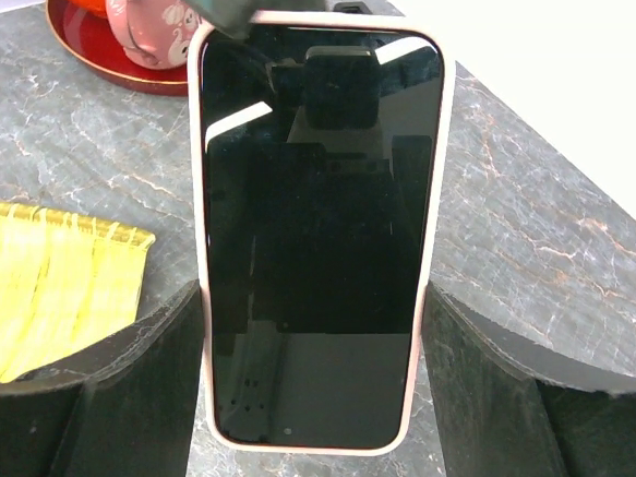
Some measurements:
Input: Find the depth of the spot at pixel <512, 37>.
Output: ~52.8 cm.
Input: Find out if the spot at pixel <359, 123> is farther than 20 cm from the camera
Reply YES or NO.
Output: NO.
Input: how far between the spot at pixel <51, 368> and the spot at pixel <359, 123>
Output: ~9.4 cm.
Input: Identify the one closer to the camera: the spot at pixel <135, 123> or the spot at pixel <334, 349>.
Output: The spot at pixel <334, 349>.
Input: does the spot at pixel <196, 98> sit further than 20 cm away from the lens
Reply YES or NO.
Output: NO.
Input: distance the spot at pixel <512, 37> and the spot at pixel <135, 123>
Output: ~46.4 cm.
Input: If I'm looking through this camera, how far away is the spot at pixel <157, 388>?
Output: ~9.6 cm.
